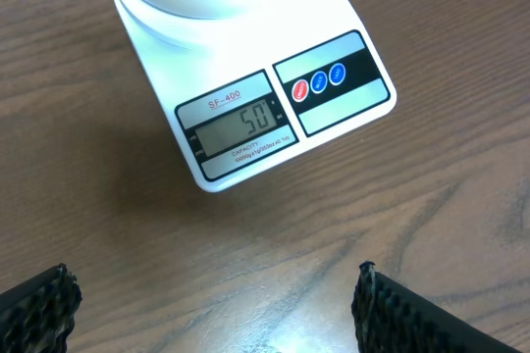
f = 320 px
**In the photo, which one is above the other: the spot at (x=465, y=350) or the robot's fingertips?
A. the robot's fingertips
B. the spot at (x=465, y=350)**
A.

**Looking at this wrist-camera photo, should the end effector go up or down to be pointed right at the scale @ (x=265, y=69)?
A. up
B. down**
A.

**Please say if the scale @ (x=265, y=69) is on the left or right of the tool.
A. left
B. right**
B.

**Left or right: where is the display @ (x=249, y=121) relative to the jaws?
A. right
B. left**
A.

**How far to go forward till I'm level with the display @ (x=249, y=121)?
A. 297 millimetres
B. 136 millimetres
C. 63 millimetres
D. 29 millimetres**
B.

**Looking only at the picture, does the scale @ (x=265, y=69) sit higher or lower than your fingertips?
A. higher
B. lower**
A.

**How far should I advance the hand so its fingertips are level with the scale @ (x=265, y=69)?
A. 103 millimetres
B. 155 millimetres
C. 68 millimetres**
B.

